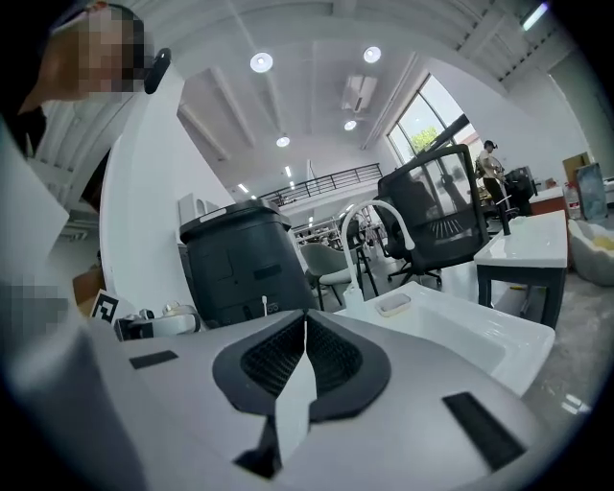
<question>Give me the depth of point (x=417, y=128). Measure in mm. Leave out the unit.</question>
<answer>3421</answer>
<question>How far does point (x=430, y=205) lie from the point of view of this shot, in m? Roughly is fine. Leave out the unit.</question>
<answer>0.60</answer>
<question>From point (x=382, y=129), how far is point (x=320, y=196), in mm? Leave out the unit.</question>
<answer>3886</answer>
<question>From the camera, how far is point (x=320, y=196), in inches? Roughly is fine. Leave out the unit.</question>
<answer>237</answer>
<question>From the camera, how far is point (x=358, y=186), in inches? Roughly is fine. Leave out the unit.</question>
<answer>235</answer>
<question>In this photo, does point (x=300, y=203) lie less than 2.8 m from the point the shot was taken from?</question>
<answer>No.</answer>
